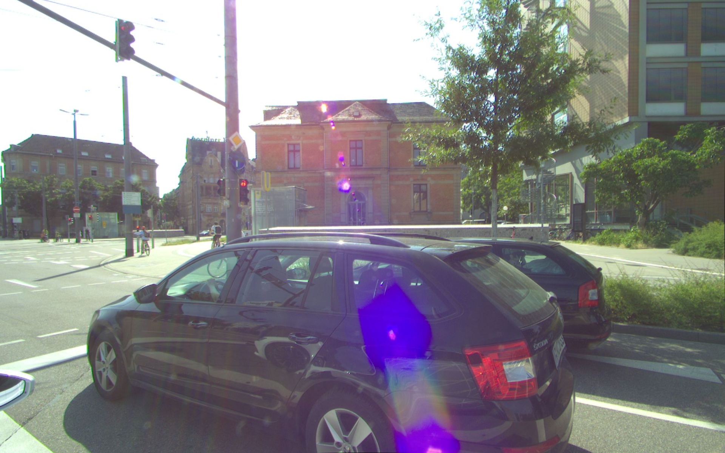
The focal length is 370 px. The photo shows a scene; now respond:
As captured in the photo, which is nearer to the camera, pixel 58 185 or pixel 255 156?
pixel 255 156

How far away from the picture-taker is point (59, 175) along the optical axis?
73.4 m

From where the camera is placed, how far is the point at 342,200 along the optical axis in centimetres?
3541

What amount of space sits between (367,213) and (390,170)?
454cm

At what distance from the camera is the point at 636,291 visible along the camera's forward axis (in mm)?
6008

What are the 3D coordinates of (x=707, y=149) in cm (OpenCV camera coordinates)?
(1742, -410, 1877)

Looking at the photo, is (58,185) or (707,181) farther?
(58,185)

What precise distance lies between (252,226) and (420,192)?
54.5 ft

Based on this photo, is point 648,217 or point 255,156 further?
point 255,156

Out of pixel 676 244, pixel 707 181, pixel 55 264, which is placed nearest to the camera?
pixel 676 244

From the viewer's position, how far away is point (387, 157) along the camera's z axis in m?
35.4

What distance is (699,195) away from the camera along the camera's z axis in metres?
22.9

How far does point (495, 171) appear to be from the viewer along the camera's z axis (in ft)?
24.6

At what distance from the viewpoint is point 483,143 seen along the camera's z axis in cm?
729

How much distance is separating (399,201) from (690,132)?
21.5 m

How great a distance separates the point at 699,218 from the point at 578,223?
20.3 ft

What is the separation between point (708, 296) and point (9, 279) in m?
18.4

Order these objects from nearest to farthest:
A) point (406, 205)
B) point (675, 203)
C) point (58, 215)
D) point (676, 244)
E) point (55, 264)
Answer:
point (676, 244) → point (55, 264) → point (675, 203) → point (406, 205) → point (58, 215)

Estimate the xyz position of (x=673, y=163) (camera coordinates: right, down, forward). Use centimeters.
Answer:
(1631, -351, 1944)

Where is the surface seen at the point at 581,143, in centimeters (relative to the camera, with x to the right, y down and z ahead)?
(376, -149, 637)

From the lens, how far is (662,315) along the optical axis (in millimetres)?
5794

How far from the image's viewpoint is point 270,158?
3653 cm

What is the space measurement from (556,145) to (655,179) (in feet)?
60.4
